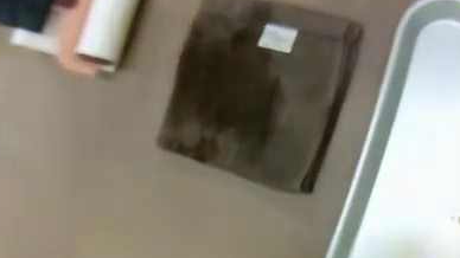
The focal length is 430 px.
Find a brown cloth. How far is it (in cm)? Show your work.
Position in the image: (253, 113)
Endpoints: (232, 172), (285, 5)
Apparent size = sqrt((285 - 232)**2 + (172 - 5)**2) = 175 px
Physical size ~ 16.4 cm
Distance from the camera = focal length * physical size / apparent size = 430 * 16.4 / 175 = 40.3 cm
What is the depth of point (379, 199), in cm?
35.5
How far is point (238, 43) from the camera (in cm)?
39.5
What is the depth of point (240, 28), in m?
0.393
